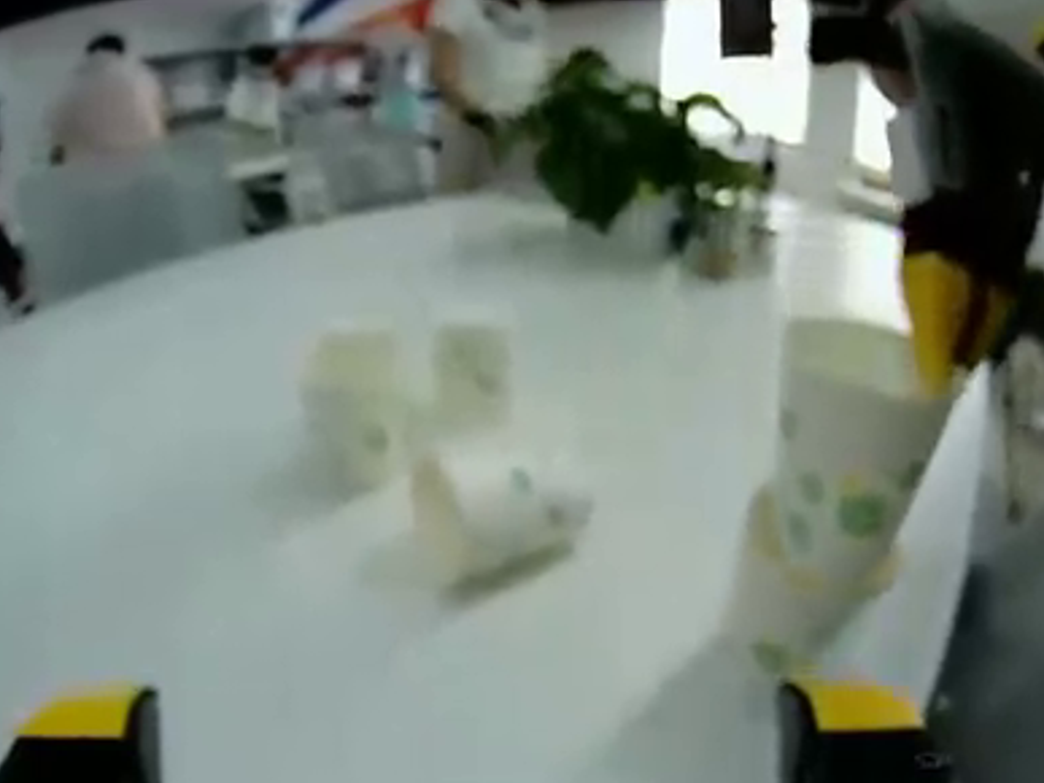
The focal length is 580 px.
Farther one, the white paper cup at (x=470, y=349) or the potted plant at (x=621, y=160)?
potted plant
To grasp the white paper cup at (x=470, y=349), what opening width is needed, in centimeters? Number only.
5.6
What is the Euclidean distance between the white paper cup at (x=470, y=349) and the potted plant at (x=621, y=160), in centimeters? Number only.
48.8
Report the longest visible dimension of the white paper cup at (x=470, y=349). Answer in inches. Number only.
3.2
